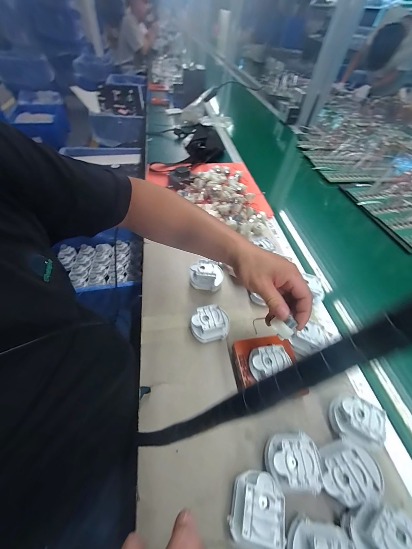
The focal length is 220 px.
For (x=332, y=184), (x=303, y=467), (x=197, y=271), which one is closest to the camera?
(x=303, y=467)

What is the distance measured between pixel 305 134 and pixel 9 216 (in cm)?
129.4

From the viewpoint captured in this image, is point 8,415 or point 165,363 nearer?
point 8,415

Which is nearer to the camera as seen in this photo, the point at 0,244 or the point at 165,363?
the point at 0,244

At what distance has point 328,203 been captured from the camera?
38.57 inches

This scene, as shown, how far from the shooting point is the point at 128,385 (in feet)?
1.23

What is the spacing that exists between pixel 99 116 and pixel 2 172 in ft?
6.14

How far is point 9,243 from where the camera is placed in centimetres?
21.3

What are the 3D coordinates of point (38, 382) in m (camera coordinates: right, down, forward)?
(-0.173, 0.111, 0.225)

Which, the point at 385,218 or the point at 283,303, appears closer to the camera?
the point at 283,303

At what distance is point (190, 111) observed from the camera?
1062mm

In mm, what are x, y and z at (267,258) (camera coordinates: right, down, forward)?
(85, -22, 302)

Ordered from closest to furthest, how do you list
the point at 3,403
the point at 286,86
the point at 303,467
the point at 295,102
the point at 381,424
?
1. the point at 3,403
2. the point at 303,467
3. the point at 381,424
4. the point at 295,102
5. the point at 286,86

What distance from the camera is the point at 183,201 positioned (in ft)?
1.15

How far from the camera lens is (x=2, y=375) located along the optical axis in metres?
0.19

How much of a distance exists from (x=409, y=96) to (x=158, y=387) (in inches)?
103.11

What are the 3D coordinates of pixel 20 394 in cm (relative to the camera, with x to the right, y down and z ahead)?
(-17.4, 11.3, 20.5)

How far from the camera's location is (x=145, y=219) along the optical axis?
1.220 ft

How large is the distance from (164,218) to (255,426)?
35.4cm

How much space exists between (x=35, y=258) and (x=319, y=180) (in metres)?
1.09

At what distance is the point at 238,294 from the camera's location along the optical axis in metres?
0.48

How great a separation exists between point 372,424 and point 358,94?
2.49 metres

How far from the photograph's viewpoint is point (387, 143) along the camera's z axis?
0.89m
